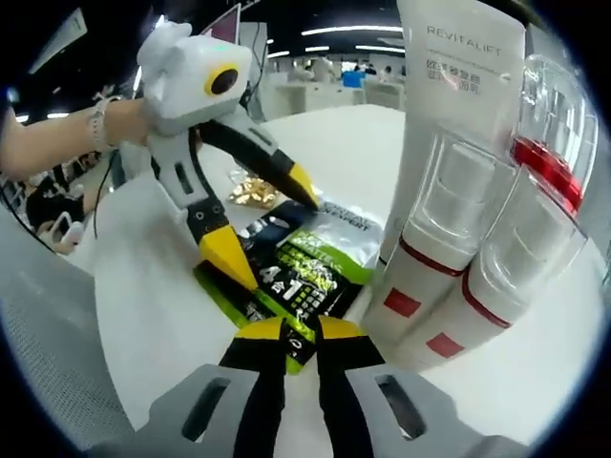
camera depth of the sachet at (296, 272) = 15.0 centimeters
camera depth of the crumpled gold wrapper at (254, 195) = 23.4 centimeters
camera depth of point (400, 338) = 8.3 centimeters
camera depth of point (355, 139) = 38.4 centimeters
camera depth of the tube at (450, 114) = 5.2 centimeters
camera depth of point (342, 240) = 17.1 centimeters
